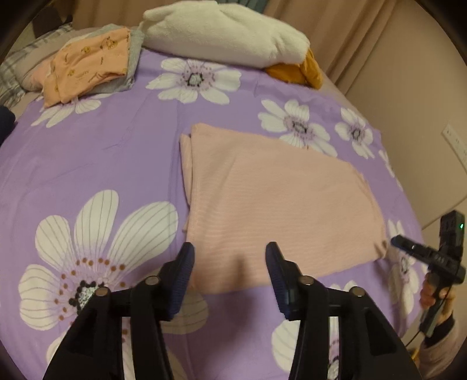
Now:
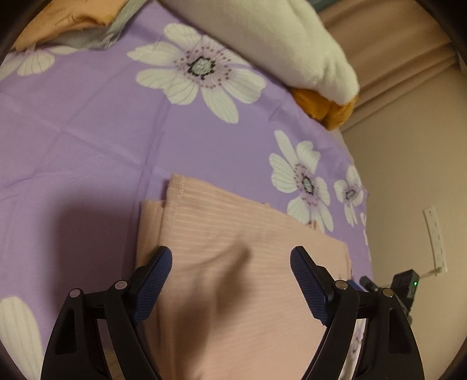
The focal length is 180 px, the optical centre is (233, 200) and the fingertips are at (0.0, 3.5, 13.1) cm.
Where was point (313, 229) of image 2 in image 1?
[306, 150]
